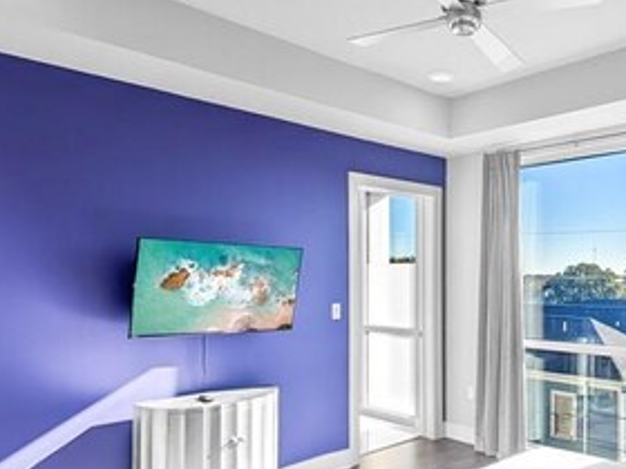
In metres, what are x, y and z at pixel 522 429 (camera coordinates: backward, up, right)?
(-4.53, -1.57, 1.68)

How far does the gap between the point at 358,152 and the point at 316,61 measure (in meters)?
0.99

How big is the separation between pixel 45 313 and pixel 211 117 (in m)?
1.49

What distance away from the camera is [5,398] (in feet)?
11.1

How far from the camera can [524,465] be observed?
261cm

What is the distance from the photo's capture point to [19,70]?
3514 millimetres

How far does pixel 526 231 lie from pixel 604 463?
2.43 m

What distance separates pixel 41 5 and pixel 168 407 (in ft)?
6.75

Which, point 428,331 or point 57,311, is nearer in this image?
point 57,311

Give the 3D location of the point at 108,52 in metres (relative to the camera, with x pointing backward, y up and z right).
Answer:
(-3.34, 0.88, -0.93)

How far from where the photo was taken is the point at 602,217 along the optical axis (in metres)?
4.16

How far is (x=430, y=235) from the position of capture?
528 cm

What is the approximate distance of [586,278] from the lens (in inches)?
167

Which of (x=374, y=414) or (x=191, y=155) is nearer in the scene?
(x=191, y=155)

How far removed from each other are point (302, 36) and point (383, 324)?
130 inches

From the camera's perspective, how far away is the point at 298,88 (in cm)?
386

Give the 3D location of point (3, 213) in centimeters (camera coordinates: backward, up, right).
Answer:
(-345, 9, -145)

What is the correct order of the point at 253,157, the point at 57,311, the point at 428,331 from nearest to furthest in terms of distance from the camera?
the point at 57,311 < the point at 253,157 < the point at 428,331

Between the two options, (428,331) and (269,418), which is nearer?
(269,418)

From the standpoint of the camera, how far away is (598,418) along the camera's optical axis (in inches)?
165

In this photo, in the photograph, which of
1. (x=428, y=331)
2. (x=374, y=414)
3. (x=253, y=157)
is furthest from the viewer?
(x=374, y=414)

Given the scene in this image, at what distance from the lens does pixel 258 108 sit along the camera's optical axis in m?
4.18

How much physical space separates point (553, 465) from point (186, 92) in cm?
296
